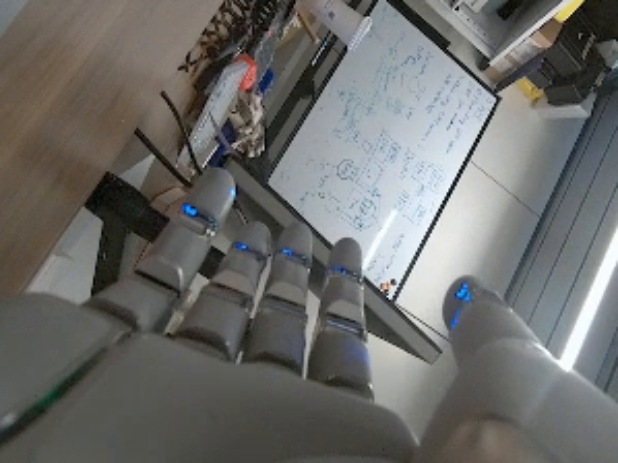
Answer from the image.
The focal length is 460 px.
Input: What distance is the surface at (x=457, y=263) from the camera at?
(a) 20.96 m
(b) 10.26 m
(c) 5.03 m
(d) 2.46 m
Output: (d)
Input: Which is farther out, the surface at (x=313, y=7) or the surface at (x=145, y=81)?
(a) the surface at (x=313, y=7)
(b) the surface at (x=145, y=81)
Output: (a)
Input: Depth of the surface at (x=542, y=48) from the viewer?
(a) 0.83 m
(b) 2.20 m
(c) 1.35 m
(d) 0.51 m
Output: (b)
Input: What's the distance to the surface at (x=616, y=269) from the camera position?
(a) 1.20 m
(b) 1.71 m
(c) 2.44 m
(d) 0.84 m
Output: (b)
Input: Estimate how far from the lens the surface at (x=321, y=149) is.
(a) 4.53 m
(b) 9.74 m
(c) 0.98 m
(d) 2.10 m
Output: (d)
Input: Compute the depth of the surface at (x=383, y=377) in camera coordinates.
(a) 0.60 m
(b) 1.49 m
(c) 2.34 m
(d) 0.94 m
Output: (c)
